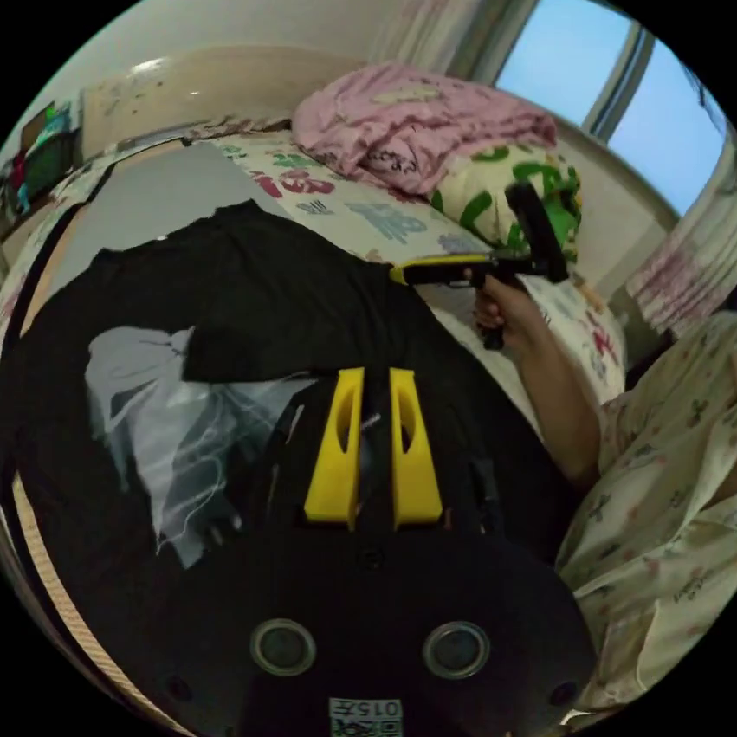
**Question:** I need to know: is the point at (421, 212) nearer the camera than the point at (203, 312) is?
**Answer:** No.

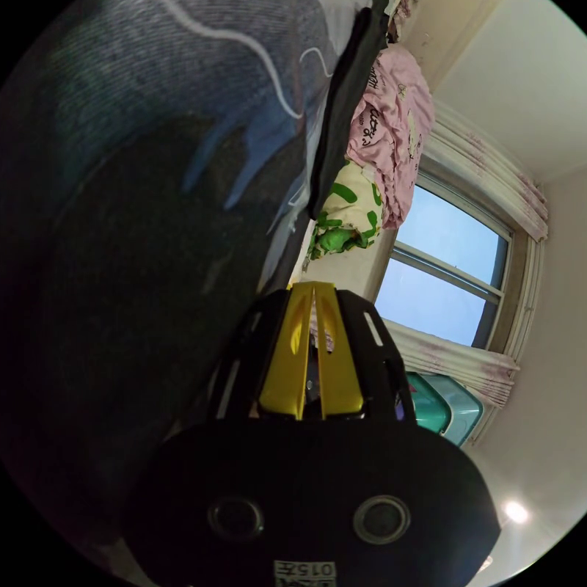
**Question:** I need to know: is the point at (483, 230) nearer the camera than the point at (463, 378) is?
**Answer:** No.

